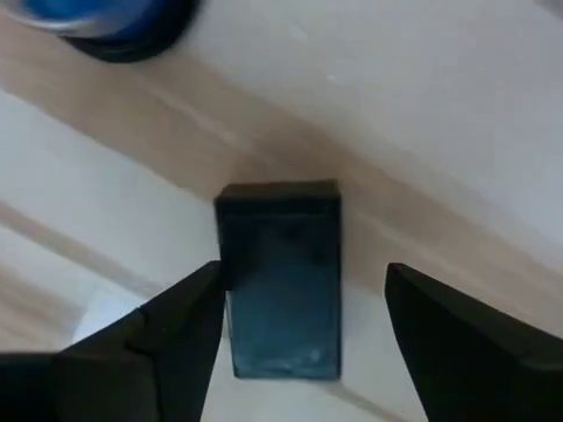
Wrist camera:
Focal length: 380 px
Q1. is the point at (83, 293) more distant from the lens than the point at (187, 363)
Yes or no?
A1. yes

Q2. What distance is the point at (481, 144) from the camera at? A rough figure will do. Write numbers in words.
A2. eleven centimetres

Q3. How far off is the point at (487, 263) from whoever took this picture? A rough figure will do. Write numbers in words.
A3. twelve centimetres

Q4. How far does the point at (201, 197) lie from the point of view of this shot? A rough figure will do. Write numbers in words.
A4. twelve centimetres

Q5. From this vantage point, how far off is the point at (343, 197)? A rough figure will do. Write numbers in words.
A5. eleven centimetres

